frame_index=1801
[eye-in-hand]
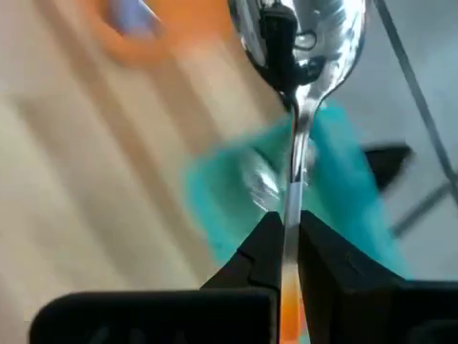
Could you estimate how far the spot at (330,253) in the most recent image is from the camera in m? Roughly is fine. Roughly 0.07 metres.
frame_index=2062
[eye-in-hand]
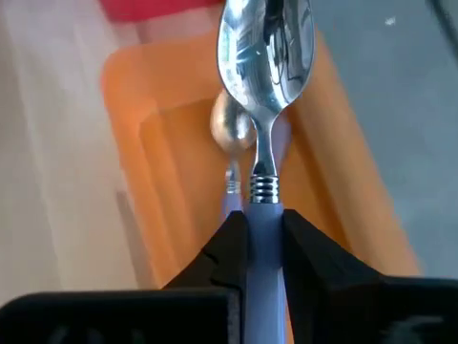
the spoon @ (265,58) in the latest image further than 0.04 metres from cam Yes.
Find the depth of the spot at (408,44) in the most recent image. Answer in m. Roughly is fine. Roughly 0.92 metres.
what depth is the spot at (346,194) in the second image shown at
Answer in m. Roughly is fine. 0.20 metres or so.
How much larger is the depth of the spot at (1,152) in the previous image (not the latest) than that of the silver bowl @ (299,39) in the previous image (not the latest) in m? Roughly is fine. 0.12 metres, approximately.
